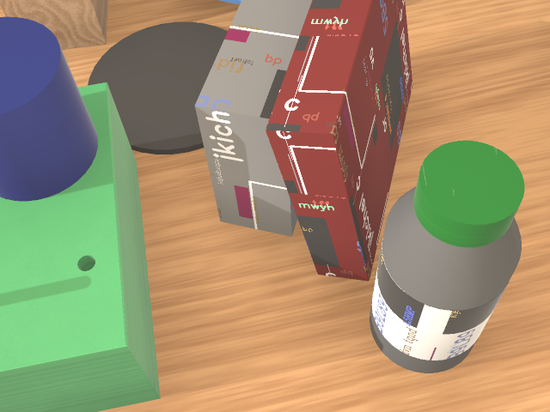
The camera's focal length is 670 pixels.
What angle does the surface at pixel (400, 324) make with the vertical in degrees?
0 degrees

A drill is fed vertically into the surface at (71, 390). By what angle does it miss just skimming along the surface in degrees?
0 degrees

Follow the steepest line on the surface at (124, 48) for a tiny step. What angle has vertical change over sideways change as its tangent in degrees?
0 degrees

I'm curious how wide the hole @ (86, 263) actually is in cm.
0.6 cm

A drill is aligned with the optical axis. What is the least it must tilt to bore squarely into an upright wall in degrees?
57 degrees

